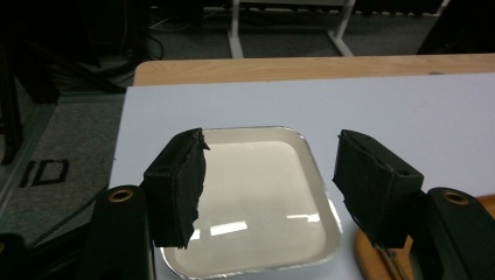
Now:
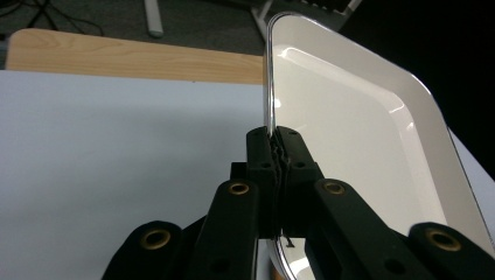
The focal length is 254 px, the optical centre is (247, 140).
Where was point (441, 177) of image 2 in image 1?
out of view
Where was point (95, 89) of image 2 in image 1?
[189, 93]
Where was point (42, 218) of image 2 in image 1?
hidden
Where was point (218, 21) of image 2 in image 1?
[296, 49]
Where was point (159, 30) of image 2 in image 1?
hidden
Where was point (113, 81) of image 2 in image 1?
[202, 86]
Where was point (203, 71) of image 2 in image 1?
[277, 75]
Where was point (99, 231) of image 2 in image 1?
hidden
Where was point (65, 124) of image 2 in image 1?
[169, 118]
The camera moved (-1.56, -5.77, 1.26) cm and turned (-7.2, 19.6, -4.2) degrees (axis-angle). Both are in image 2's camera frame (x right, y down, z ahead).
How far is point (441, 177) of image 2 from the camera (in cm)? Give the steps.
Match in image 1: out of view, so can't triangulate
Depth ~ 21.5 cm
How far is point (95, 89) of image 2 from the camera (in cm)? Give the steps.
Match in image 1: (189, 93)
Lens distortion: small
Corrected for the turn = (189, 93) rotated by (7.2, -19.6, 4.2) degrees = (87, 40)
Disparity in y = 40 - 89 = -49 px
Pixels from centre = 40 - 140 = -100 px
Depth = (focal length * move down - pixels from centre * move ahead) / disparity = (254 * (-5.77) - (-100) * 1.26) / (-49) = (-1465.58 - (-126)) / (-49) = -1339.58 / (-49) = 27.3 cm
